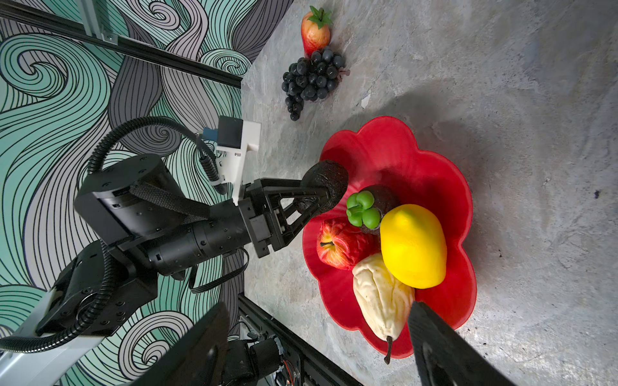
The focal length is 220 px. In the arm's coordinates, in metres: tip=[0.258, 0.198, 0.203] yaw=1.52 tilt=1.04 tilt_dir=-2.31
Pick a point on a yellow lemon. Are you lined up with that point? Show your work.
Yellow lemon: at (410, 228)
Where the gripper would land if lowered vertically: (457, 264)
Gap right in the picture ≈ -0.022 m
Gap up in the picture ≈ 0.028 m
Picture right, in the arm's axes = (cos(yaw), sin(yaw)) = (cos(1.52), sin(1.52)) = (0.051, 0.999)
Picture up, in the arm's axes = (-sin(yaw), cos(yaw)) = (-0.999, 0.051)
Move = gap right × picture right + gap up × picture up = -0.022 × (0.051, 0.999) + 0.028 × (-0.999, 0.051) = (-0.029, -0.021) m
Goal = tip + move = (0.258, 0.198) + (-0.029, -0.021) = (0.229, 0.177) m
Length of the move = √((-0.029)² + (-0.021)²) = 0.036 m
Lined up (within 0.02 m)? 0.036 ≥ 0.02, so no
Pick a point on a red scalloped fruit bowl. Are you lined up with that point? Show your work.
Red scalloped fruit bowl: at (378, 153)
Where the gripper would land if lowered vertically: (457, 264)
Gap right in the picture ≈ -0.089 m
Gap up in the picture ≈ 0.113 m
Picture right, in the arm's axes = (cos(yaw), sin(yaw)) = (cos(1.52), sin(1.52)) = (0.051, 0.999)
Picture up, in the arm's axes = (-sin(yaw), cos(yaw)) = (-0.999, 0.051)
Move = gap right × picture right + gap up × picture up = -0.089 × (0.051, 0.999) + 0.113 × (-0.999, 0.051) = (-0.117, -0.083) m
Goal = tip + move = (0.258, 0.198) + (-0.117, -0.083) = (0.141, 0.115) m
Length of the move = √((-0.117)² + (-0.083)²) = 0.143 m
Lined up (within 0.02 m)? 0.143 ≥ 0.02, so no
